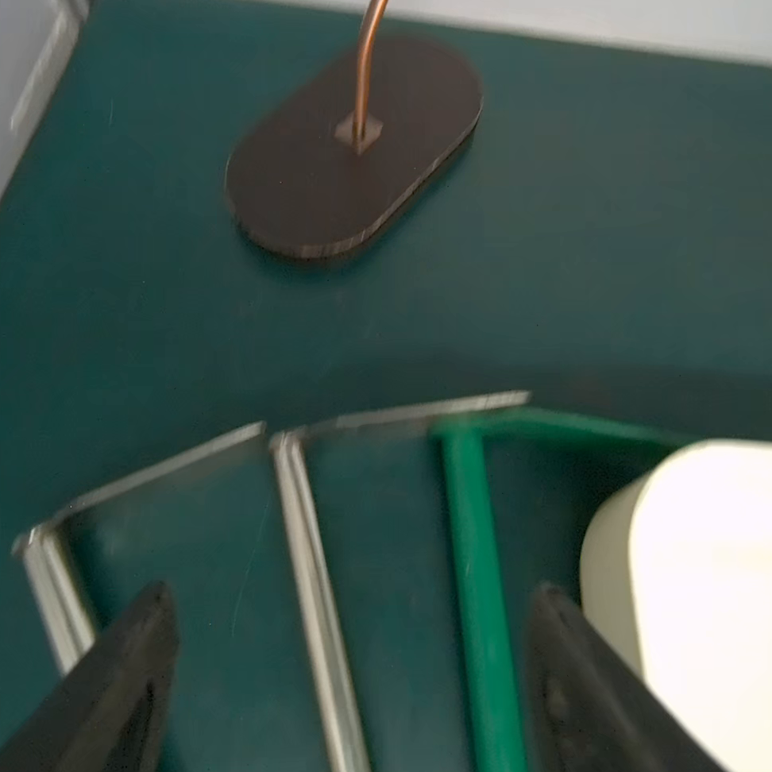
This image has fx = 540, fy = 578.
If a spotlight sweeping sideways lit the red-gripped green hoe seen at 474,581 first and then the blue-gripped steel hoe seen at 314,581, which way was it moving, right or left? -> left
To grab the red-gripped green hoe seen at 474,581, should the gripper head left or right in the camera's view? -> right
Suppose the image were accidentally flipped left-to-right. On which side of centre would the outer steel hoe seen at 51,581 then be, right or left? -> right
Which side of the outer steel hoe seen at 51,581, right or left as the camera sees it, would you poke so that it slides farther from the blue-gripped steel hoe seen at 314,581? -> right
